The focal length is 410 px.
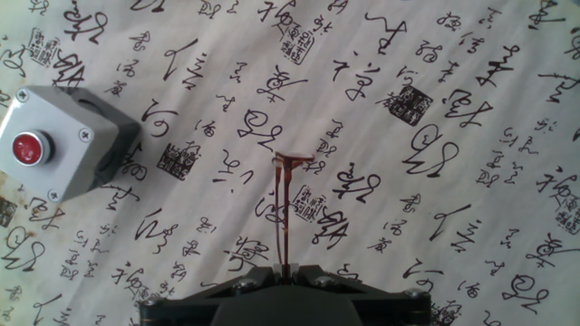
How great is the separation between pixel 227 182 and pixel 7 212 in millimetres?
234

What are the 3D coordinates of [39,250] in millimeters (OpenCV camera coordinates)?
(-265, 96, 430)

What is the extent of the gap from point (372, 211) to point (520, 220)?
13.7 cm

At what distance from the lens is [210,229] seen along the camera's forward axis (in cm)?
41.3

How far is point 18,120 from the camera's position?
0.325 m

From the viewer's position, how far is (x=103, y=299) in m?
0.434

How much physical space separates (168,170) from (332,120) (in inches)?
6.65

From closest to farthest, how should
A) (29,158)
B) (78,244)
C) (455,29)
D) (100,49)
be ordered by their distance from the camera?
1. (29,158)
2. (455,29)
3. (100,49)
4. (78,244)

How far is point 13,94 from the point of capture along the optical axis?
0.404 m

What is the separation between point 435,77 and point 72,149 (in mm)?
314

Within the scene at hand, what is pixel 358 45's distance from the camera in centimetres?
37.3

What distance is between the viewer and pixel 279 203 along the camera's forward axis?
403mm

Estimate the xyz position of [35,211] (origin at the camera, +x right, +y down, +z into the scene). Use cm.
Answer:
(-26.5, 5.4, 42.4)

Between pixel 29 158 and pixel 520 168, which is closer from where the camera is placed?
pixel 29 158

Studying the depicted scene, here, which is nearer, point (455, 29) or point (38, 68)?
point (455, 29)

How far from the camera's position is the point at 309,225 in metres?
0.404

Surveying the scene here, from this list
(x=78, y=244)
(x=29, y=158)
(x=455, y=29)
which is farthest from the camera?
(x=78, y=244)

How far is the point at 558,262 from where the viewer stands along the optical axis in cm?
39.0

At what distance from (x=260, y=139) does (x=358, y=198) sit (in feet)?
0.364

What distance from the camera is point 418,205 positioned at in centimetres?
39.2

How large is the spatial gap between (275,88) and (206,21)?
8.9 centimetres

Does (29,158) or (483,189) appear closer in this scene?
(29,158)

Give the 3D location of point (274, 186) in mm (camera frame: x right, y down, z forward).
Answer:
(-18, 27, 400)
